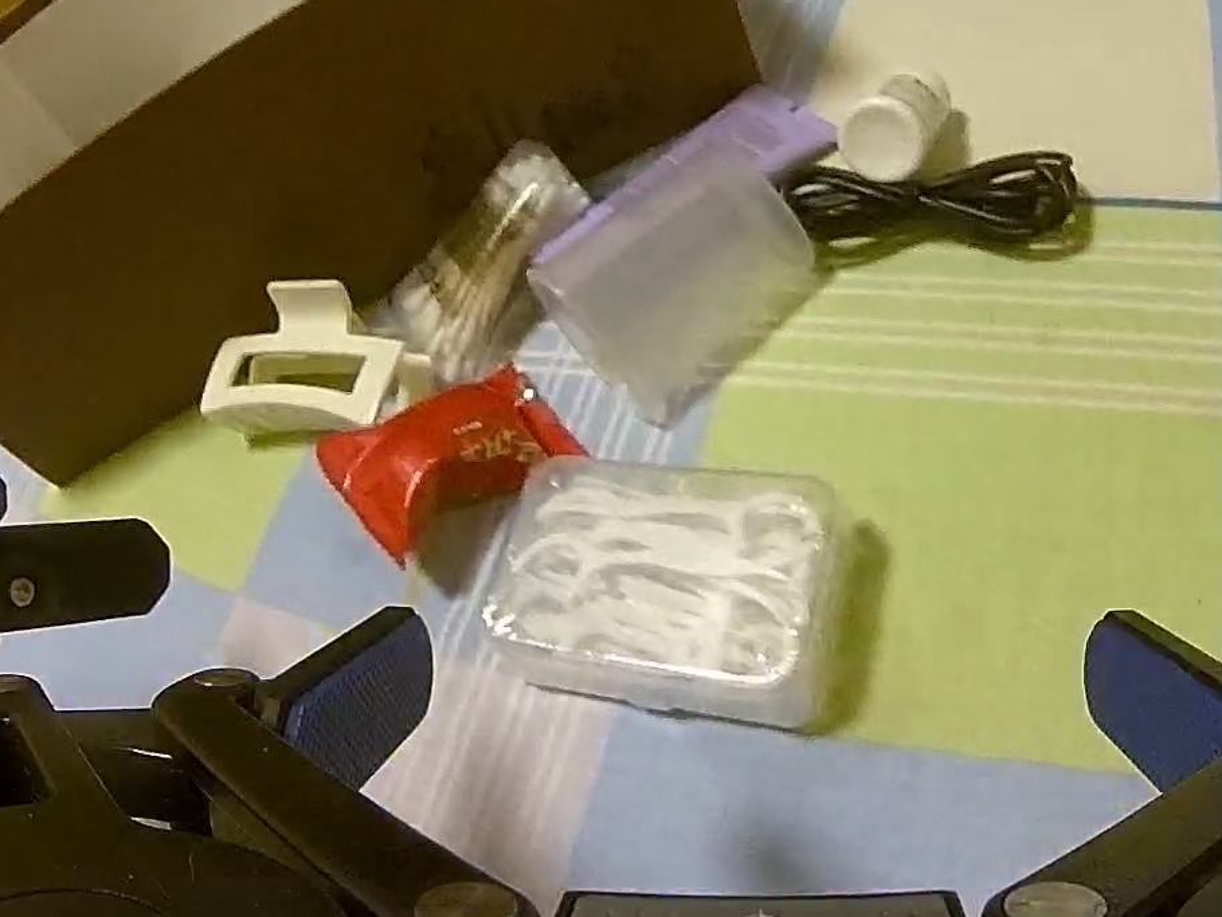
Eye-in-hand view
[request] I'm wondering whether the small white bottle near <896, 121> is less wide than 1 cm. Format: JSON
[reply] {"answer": false}
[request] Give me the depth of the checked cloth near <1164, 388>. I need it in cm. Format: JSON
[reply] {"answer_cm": 26.0}
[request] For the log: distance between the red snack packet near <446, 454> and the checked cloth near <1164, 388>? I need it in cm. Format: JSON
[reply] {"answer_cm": 19.9}
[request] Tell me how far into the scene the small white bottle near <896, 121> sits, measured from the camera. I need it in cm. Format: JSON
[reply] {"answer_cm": 29.1}
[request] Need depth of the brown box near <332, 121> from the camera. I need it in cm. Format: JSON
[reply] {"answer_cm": 30.0}
